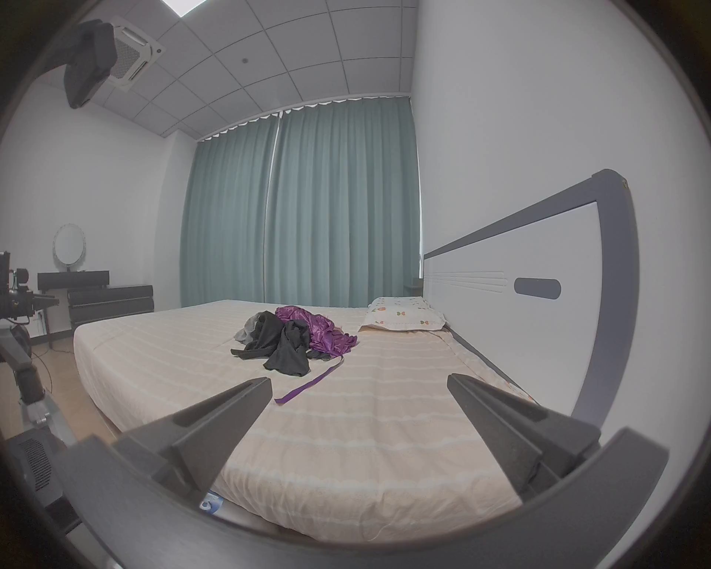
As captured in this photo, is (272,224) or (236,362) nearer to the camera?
(236,362)

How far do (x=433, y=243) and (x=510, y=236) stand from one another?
0.904m

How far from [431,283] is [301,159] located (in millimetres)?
1955

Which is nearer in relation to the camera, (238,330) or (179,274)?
(238,330)

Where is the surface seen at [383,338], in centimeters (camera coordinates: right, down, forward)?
(13.0, 23.8, 84.1)

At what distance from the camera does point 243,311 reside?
131.5 cm

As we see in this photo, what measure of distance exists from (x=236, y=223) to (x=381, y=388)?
2.469 meters

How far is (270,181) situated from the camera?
2004mm

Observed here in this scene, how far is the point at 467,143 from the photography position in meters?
0.620

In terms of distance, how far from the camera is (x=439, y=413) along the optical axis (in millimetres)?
337

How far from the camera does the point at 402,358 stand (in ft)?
2.053

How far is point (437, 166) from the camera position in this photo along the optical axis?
1.098m

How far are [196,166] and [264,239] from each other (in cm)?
200.2

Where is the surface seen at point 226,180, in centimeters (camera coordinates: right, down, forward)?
(-173.0, -140.2, 209.9)

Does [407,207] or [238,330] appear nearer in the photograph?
[238,330]

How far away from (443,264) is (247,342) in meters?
1.060

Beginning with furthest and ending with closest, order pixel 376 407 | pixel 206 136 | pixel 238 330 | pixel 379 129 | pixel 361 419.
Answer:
pixel 206 136
pixel 379 129
pixel 238 330
pixel 376 407
pixel 361 419

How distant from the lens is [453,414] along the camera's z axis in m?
0.327

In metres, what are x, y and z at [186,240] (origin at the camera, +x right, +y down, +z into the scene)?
(-2.500, -0.663, 2.239)

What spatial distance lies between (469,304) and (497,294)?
0.674 ft

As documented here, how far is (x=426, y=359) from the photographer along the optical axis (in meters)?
0.616

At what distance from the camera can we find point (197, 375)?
426 millimetres

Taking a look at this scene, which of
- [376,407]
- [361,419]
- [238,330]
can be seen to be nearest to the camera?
[361,419]
